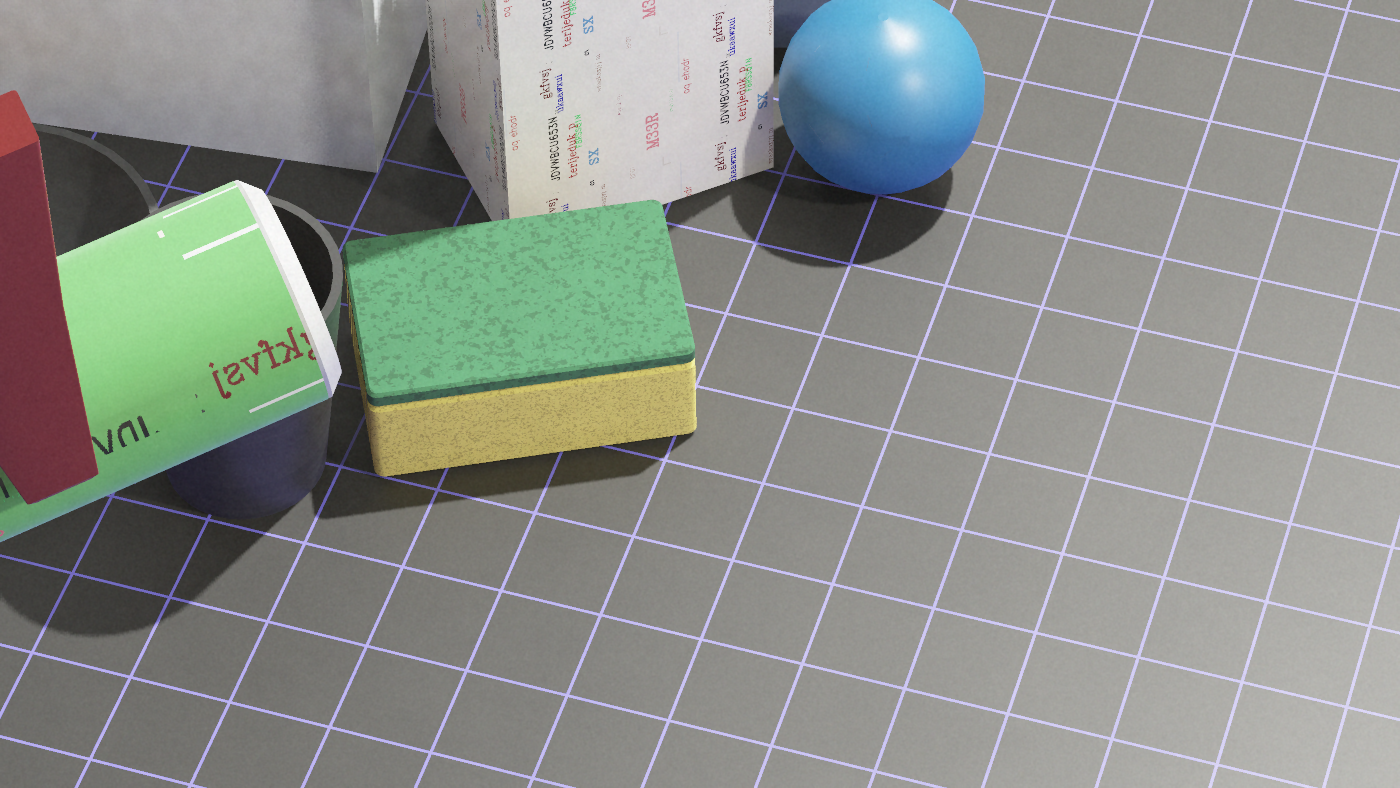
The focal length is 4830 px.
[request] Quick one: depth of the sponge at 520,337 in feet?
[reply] 4.9 feet
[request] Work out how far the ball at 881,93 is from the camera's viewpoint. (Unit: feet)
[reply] 5.0 feet
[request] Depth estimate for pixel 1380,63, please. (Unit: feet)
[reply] 5.3 feet
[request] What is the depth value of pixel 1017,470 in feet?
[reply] 4.9 feet
